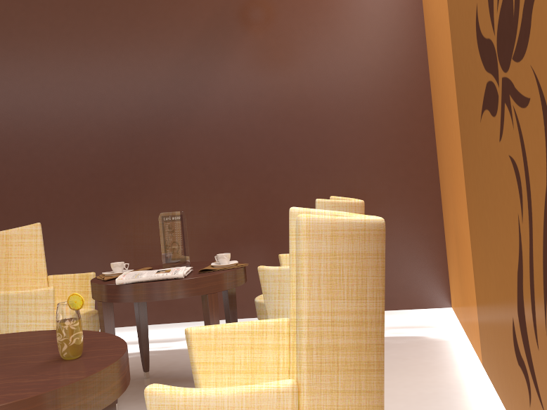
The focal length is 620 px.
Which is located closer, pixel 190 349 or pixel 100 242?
pixel 190 349

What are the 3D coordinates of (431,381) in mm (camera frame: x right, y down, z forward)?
(831, 932, 3360)

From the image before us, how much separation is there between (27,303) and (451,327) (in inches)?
113

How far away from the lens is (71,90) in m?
4.98

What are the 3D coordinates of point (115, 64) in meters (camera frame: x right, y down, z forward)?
(-1.28, -1.14, 4.98)

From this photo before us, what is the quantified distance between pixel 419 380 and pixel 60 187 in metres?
3.16

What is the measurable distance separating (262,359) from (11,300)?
189 cm

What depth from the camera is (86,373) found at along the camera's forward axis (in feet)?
4.85

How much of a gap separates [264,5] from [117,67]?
1.29m

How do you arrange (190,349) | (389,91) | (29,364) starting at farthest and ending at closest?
(389,91) → (190,349) → (29,364)

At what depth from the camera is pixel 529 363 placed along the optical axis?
79.5 inches

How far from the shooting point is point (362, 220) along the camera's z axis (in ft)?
4.45

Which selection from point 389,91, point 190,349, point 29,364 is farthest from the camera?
point 389,91

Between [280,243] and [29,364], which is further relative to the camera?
[280,243]

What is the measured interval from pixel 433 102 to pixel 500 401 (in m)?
2.32

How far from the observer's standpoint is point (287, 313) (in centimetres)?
334

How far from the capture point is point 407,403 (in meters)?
3.06

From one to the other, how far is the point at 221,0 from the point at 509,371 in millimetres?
3603

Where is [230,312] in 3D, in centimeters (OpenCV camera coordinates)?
(-26, 64, 376)

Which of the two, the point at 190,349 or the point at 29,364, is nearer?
the point at 29,364

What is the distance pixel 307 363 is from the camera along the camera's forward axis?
1282 mm

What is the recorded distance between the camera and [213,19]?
492cm

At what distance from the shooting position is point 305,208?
1.92 metres
